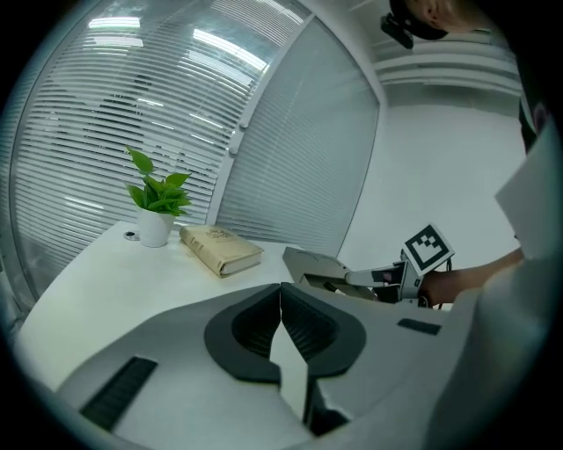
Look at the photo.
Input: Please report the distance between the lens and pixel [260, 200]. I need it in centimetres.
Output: Roughly 57.5 cm.
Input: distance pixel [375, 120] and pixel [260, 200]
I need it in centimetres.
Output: roughly 143.1 cm
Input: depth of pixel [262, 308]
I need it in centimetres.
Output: Its depth is about 7.9 cm.
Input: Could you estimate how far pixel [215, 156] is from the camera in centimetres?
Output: It's about 41.2 cm away.
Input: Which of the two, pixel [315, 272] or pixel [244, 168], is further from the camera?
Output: Probably pixel [244, 168].
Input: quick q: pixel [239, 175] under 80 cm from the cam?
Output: yep
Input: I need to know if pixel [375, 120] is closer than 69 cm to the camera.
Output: nope
